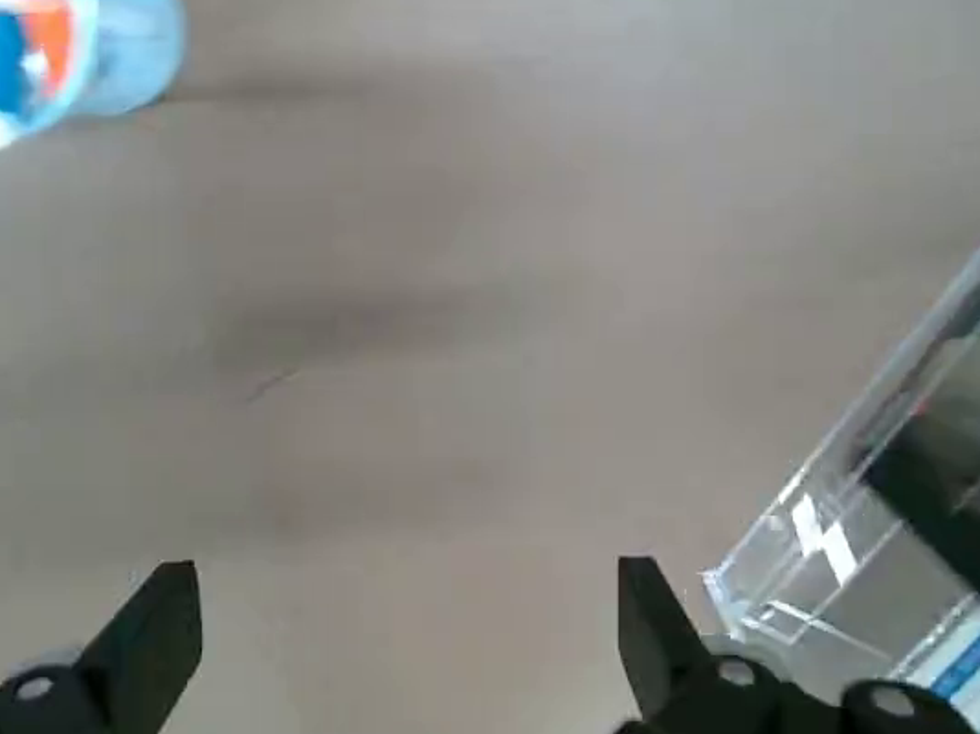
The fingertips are 233 mm off the work surface.
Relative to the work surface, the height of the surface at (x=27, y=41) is 66 mm.
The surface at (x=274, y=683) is 0 mm above the work surface.
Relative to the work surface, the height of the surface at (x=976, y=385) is 36 mm.
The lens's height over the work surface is 361 mm.
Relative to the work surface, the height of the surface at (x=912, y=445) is 32 mm.
